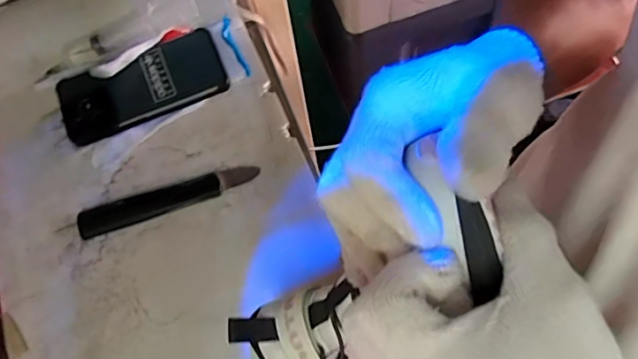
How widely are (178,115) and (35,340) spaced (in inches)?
9.43

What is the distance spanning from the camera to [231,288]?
470mm

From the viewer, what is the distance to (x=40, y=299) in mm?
474

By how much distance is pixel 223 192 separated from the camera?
49.8 cm

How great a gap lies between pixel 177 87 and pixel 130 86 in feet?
0.168

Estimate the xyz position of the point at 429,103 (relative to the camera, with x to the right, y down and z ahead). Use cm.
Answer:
(5.4, -3.7, 26.4)

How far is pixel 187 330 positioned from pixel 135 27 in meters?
0.311

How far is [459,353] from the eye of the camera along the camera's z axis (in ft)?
0.708

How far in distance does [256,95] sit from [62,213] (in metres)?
0.218

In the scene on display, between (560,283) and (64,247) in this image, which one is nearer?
(560,283)

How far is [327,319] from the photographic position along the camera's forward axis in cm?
32.7

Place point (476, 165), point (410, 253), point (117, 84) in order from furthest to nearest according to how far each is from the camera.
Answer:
1. point (117, 84)
2. point (410, 253)
3. point (476, 165)

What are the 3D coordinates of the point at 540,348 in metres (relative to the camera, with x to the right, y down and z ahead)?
(0.092, 0.070, 0.222)

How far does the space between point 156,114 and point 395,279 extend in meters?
0.377

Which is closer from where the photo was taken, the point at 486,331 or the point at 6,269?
the point at 486,331

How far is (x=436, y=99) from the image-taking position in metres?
0.264

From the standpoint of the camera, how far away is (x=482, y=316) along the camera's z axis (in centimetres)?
22.9

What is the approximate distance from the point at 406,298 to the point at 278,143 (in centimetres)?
32.0

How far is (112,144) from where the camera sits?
20.56 inches

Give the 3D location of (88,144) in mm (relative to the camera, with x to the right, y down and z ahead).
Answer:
(-226, -34, 527)

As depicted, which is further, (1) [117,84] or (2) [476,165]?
(1) [117,84]

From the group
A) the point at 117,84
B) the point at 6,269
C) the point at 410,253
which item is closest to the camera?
the point at 410,253

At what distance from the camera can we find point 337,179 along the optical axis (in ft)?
0.876
